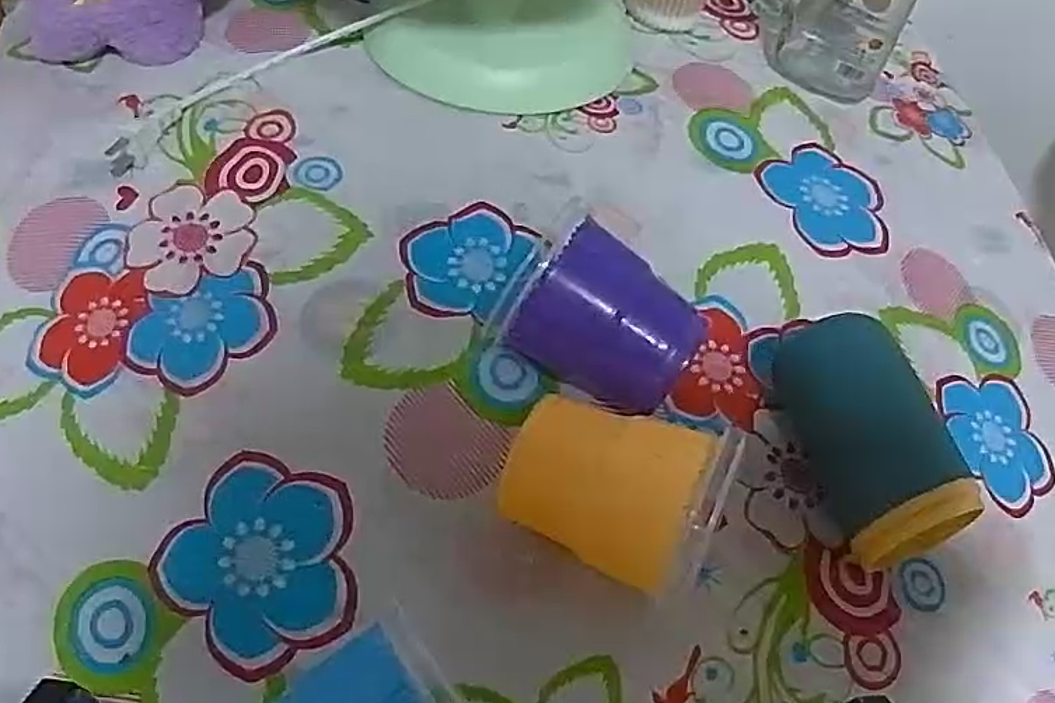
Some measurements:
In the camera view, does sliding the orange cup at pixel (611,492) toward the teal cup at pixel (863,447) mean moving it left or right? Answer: right
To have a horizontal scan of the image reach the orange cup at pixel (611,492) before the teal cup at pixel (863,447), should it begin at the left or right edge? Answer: left
